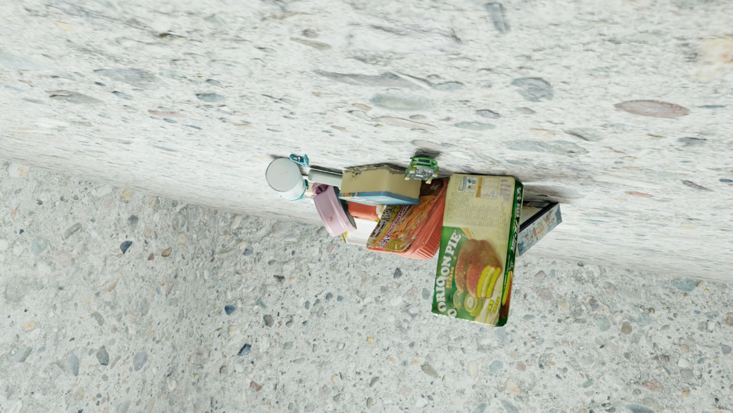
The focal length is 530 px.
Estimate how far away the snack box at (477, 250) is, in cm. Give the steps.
Edges: (485, 174), (468, 320)
Actual span across the line of sight ≈ 24.1 cm
Span in the image = √((485 − 468)² + (320 − 174)²) = 147 px
Distance = focal length × actual span ÷ span in the image = 530 × 24.1 ÷ 147 = 86.9 cm
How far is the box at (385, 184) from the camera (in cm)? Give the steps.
Edges: (341, 182), (421, 186)
Actual span across the line of sight ≈ 14.7 cm
Span in the image = √((421 − 341)² + (186 − 182)²) = 80 px
Distance = focal length × actual span ÷ span in the image = 530 × 14.7 ÷ 80 = 97.4 cm
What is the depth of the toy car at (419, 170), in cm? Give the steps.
Edges: (405, 170), (438, 170)
Actual span across the line of sight ≈ 5.0 cm
Span in the image = 438 − 405 = 33 px
Distance = focal length × actual span ÷ span in the image = 530 × 5.0 ÷ 33 = 80.3 cm
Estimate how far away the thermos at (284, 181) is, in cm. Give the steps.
Edges: (268, 165), (303, 196)
Actual span across the line of sight ≈ 9.9 cm
Span in the image = √((303 − 268)² + (196 − 165)²) = 47 px
Distance = focal length × actual span ÷ span in the image = 530 × 9.9 ÷ 47 = 111.6 cm
